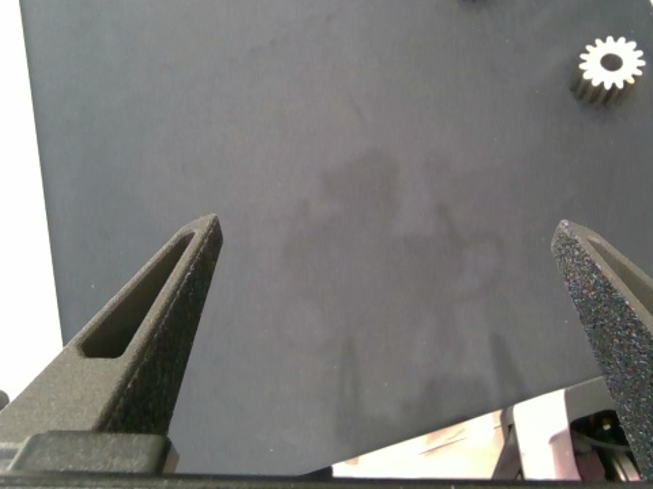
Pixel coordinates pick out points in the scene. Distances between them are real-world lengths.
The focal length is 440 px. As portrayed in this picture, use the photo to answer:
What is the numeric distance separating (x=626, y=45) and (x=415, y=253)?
0.671ft

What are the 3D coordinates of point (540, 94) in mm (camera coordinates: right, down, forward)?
(163, -114, 324)

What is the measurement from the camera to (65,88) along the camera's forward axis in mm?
431

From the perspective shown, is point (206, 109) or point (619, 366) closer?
point (619, 366)

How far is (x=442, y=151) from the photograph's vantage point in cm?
33.2

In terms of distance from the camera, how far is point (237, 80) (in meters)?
0.39

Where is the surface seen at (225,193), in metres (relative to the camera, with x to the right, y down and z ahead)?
(-0.082, -0.042, 0.366)

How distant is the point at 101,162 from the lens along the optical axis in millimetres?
401

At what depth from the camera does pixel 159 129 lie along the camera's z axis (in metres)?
0.40

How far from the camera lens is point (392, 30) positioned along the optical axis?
0.37 metres

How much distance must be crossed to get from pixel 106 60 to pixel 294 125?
207 millimetres

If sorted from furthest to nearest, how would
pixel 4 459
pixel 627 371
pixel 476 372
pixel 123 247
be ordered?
pixel 123 247, pixel 476 372, pixel 627 371, pixel 4 459

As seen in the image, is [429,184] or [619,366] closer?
[619,366]

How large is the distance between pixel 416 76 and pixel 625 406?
314 mm

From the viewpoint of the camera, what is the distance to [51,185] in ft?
1.34

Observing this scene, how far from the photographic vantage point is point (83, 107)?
1.380 feet

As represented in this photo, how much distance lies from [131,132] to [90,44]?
0.379 feet

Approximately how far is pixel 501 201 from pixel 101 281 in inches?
12.72

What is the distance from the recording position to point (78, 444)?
6.3cm

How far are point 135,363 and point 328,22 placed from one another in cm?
37.6

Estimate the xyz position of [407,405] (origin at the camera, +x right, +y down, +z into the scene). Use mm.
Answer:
(55, 109, 296)

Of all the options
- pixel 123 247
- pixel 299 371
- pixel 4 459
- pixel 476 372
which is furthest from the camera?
pixel 123 247

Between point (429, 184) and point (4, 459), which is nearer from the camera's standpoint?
point (4, 459)
